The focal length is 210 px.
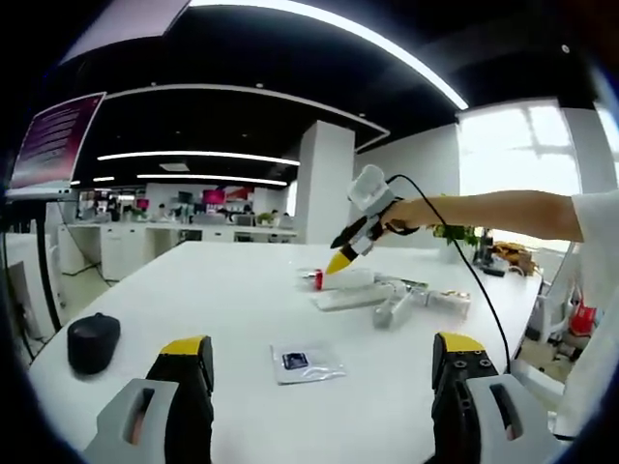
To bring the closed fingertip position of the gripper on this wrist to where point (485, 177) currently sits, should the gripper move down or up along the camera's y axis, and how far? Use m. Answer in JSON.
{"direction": "up", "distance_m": 0.837}

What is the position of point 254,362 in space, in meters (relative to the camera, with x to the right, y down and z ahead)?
(-0.060, 0.113, 0.163)

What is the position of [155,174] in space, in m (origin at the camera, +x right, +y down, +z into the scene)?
(-4.508, -1.908, 4.069)

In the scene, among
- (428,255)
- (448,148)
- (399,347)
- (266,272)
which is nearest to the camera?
(399,347)

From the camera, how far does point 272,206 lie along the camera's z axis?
207.71 inches

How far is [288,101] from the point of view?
2488 millimetres

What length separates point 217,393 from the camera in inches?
4.41

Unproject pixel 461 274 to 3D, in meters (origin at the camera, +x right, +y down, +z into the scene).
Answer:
(0.555, 0.118, 0.643)

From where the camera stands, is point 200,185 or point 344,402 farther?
point 200,185

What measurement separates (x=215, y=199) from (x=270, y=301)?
512.8cm

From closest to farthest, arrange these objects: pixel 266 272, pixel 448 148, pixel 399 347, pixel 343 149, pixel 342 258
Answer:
pixel 399 347 → pixel 342 258 → pixel 266 272 → pixel 448 148 → pixel 343 149

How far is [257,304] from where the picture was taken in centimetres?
29.9

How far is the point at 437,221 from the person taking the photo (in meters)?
0.307

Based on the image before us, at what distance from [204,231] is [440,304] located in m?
2.430

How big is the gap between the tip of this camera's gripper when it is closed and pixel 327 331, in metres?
0.134

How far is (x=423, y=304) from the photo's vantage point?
0.336 m

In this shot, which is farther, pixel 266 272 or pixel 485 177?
pixel 485 177

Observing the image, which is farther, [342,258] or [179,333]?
[342,258]

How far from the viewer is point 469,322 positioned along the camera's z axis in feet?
0.827

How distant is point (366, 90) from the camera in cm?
210.7

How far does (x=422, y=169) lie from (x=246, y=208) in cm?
405.4

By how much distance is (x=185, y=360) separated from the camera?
0.068m

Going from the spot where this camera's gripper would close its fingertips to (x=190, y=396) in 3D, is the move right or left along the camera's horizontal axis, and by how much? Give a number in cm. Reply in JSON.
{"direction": "left", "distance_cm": 4.5}

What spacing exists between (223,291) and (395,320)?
287 mm

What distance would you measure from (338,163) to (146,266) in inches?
121.15

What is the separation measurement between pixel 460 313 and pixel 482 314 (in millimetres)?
51

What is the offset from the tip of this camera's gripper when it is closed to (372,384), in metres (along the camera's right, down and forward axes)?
(0.051, 0.074, 0.021)
